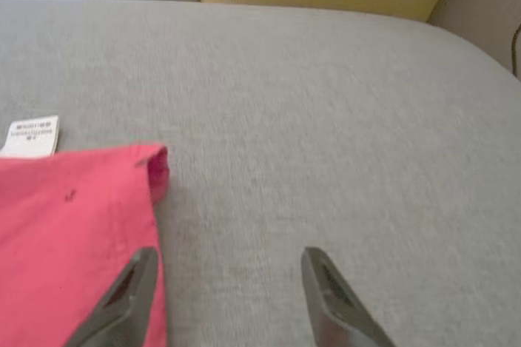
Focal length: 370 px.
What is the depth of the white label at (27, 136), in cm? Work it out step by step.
Actual span: about 2.7 cm
Endpoints: (7, 136), (58, 136)
Span in the image = 58 - 7 = 51 px
Depth = focal length * actual span / span in the image = 370 * 2.7 / 51 = 19.6 cm
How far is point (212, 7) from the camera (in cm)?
31.7
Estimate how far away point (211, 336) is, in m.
0.147
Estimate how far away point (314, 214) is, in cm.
18.5
